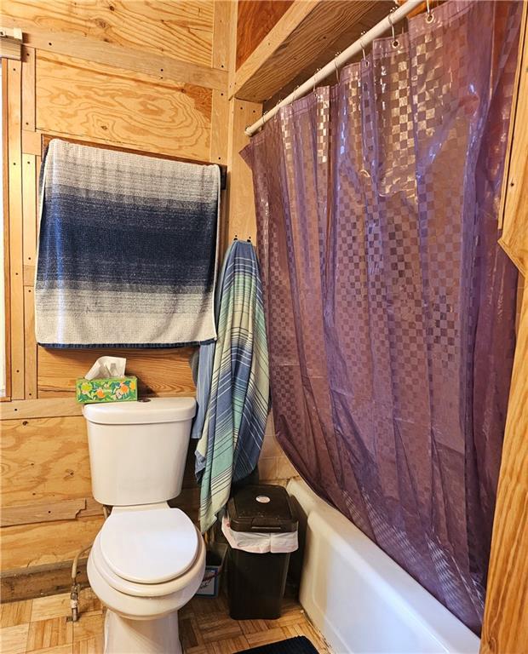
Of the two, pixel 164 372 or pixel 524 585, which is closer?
pixel 524 585

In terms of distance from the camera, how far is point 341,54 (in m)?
1.24

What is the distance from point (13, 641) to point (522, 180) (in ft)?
6.59

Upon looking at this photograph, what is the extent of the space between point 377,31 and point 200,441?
147cm

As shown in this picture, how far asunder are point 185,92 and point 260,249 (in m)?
0.72

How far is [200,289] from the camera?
184 cm

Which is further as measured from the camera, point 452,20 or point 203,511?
point 203,511

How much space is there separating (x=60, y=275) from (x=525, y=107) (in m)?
1.50

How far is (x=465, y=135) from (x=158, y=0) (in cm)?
152

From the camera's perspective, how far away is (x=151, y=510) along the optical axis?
65.2 inches

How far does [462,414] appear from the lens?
93 centimetres

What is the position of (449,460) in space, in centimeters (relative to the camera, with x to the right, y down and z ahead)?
(40, 29, 98)

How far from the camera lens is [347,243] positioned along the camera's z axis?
122cm

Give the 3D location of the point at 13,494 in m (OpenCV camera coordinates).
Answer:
(-0.96, 0.64, 1.73)

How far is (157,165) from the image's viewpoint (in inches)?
68.6

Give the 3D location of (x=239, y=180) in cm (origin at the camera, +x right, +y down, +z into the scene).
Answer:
(-10, -62, 191)

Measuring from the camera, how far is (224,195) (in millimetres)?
1920

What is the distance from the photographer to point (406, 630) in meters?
1.21

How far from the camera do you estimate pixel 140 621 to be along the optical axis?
1361mm

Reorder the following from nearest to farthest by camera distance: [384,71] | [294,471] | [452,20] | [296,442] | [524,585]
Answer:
1. [524,585]
2. [452,20]
3. [384,71]
4. [296,442]
5. [294,471]

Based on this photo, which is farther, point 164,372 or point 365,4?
point 164,372

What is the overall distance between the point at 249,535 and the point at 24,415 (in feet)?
3.15

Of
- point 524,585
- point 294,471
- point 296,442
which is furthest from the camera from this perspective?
point 294,471
